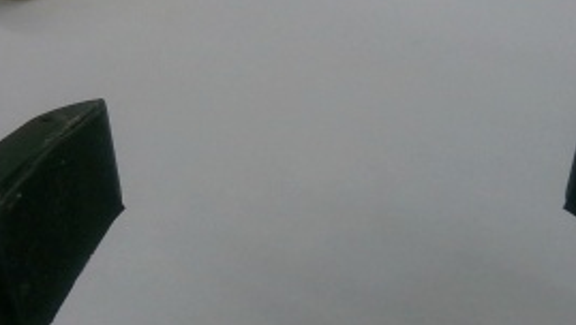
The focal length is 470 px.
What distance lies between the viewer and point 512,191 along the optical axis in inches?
7.76

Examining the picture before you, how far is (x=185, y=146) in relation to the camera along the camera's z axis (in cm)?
23.0

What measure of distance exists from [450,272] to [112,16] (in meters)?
0.281

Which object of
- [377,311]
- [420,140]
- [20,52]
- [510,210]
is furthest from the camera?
[20,52]

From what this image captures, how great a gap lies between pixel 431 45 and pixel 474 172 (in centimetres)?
10.9

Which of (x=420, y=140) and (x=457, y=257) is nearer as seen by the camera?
(x=457, y=257)

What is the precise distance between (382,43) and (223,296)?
0.188 metres

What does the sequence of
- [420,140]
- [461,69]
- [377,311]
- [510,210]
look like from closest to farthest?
1. [377,311]
2. [510,210]
3. [420,140]
4. [461,69]

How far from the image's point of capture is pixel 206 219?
0.648 ft

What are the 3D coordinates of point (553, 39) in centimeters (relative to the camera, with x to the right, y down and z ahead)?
(16.8, -7.8, 28.1)

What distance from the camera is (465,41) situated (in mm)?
285

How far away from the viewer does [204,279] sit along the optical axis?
17.8 centimetres

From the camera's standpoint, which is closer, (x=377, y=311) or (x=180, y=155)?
(x=377, y=311)

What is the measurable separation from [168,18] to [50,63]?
82 millimetres

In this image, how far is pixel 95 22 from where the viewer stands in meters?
0.324

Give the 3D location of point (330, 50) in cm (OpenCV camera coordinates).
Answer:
(2.7, -7.0, 28.5)

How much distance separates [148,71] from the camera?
277 mm

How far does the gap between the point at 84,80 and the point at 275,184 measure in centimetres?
14.2

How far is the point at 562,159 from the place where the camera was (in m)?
0.208

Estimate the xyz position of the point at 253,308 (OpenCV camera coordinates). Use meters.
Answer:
(-0.012, 0.051, 0.168)

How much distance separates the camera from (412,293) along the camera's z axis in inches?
6.60

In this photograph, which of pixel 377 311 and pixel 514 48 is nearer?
pixel 377 311

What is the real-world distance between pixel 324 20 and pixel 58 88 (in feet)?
0.562
